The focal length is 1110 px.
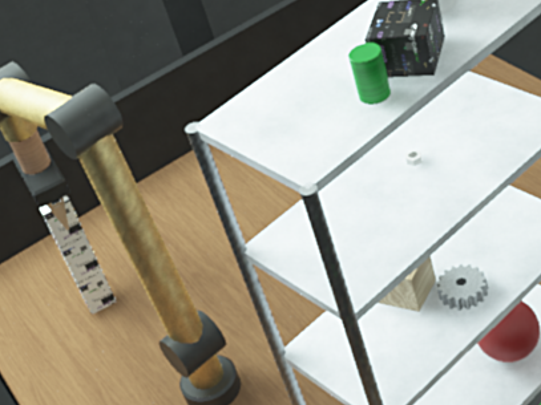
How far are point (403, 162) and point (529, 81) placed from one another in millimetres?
939

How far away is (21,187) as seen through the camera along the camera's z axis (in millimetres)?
1974

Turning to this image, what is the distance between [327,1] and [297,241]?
3.656 feet

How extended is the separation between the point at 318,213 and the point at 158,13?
5.703 ft

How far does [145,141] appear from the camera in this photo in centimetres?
206.8

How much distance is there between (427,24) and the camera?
0.977m

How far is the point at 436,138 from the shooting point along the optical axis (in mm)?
1182

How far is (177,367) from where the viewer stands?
159.3cm

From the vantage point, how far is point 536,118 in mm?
1164

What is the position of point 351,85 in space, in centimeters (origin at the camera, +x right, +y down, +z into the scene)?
(7.5, -10.8, 101.5)

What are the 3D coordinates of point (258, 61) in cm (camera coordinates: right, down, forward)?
(-2.3, -27.2, 212.1)

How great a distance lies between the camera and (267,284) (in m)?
1.804

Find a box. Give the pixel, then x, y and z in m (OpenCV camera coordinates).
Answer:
[80,259], at (-0.306, 0.091, 1.794)

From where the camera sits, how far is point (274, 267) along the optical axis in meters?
1.098

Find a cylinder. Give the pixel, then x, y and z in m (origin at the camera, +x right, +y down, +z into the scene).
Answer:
(370, 73), at (0.087, -0.113, 0.962)
